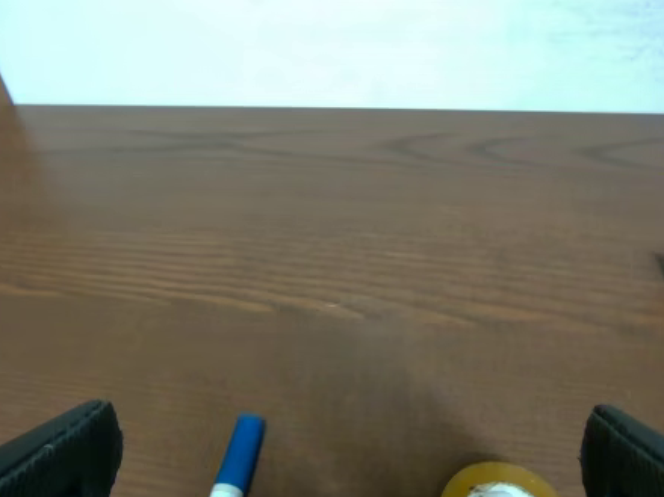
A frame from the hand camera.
Which of the spot at pixel column 313, row 166 or the spot at pixel column 442, row 399 is the shorter distance from the camera?
=> spot at pixel column 442, row 399
Can you tell me whether the spot at pixel column 602, row 115 or the spot at pixel column 91, row 435 is closer to the camera?
=> spot at pixel column 91, row 435
Ranking the spot at pixel column 422, row 426 and the spot at pixel column 611, row 101 by distance from the camera, which comes out farther?
=> spot at pixel column 611, row 101
How much is the distance from the spot at pixel column 442, row 399 to the spot at pixel column 422, row 426 in cm? Roughly is fine. Leave out the unit.
=> 2
Straight-line distance, the spot at pixel column 195, row 159 to the spot at pixel column 91, row 435 in cm? Roughly is fine. Leave out the unit.
=> 46
